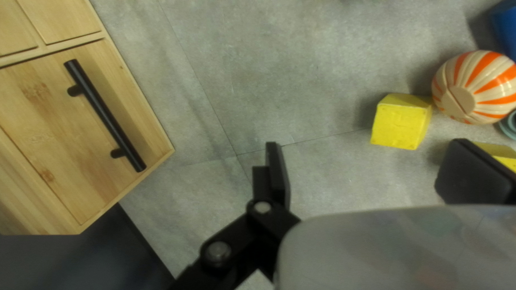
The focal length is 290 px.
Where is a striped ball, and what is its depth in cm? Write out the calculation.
Pixel: (473, 89)
Opposite edges: (473, 50), (473, 124)
Apparent size = 124 - 50 = 74 px
True size ~ 5.2 cm
Depth = focal length * true size / apparent size = 290 * 5.2 / 74 = 20.4 cm
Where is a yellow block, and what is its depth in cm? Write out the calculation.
Pixel: (401, 121)
Opposite edges: (374, 116), (428, 125)
Apparent size = sqrt((428 - 374)**2 + (125 - 116)**2) = 55 px
True size ~ 4.3 cm
Depth = focal length * true size / apparent size = 290 * 4.3 / 55 = 22.7 cm
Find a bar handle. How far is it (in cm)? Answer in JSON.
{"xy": [105, 115], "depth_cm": 28.7}
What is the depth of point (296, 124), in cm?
31.3
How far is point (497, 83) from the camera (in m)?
0.19
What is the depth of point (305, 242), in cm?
7.5
